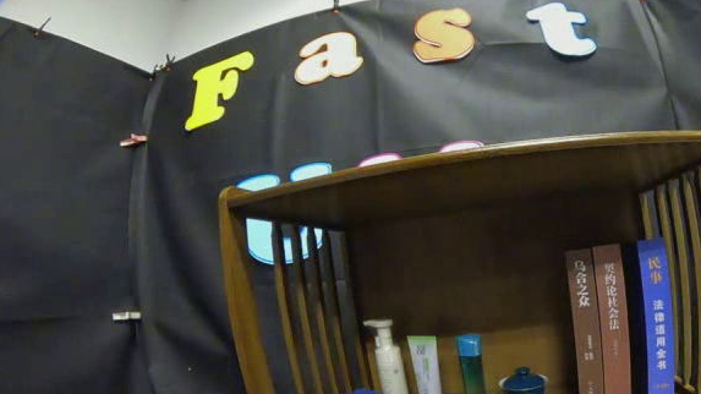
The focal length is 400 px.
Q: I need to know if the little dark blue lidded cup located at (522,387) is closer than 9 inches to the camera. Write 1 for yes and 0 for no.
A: 0
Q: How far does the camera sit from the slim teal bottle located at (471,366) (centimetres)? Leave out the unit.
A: 53.9
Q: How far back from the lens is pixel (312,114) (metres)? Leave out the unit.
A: 1.363
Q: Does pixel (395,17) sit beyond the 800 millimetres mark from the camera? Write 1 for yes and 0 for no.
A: 1
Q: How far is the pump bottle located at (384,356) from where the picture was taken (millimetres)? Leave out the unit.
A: 598
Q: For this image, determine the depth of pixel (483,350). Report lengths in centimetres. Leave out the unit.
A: 62.1
